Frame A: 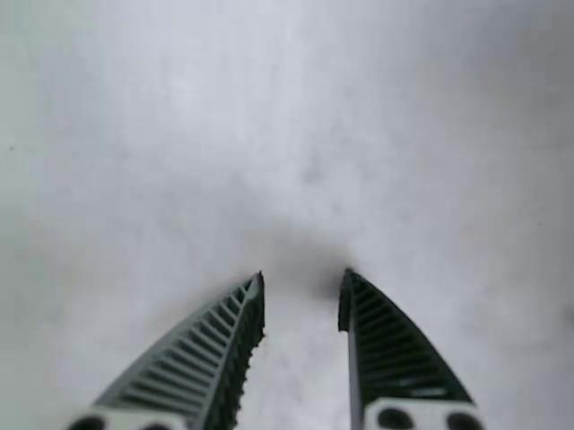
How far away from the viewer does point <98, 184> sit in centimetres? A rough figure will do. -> 14
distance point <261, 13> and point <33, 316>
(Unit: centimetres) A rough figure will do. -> 14
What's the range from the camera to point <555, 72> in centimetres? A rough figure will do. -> 12
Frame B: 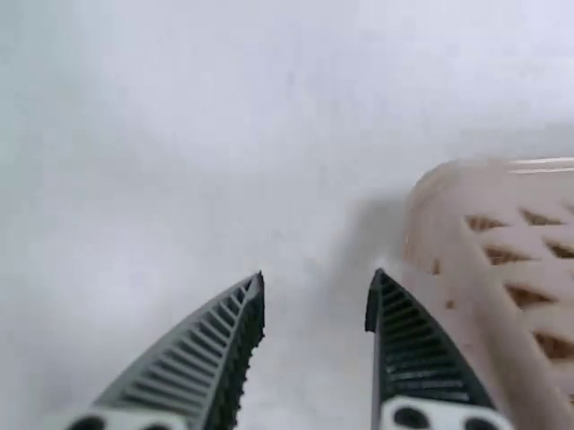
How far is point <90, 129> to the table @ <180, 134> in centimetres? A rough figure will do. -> 4
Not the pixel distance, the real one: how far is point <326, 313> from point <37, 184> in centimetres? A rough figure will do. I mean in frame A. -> 11
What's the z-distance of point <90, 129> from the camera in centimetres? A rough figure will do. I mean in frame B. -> 18
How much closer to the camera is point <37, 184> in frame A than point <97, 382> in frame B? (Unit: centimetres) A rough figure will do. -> 6
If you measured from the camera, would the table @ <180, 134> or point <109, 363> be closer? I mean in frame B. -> table @ <180, 134>
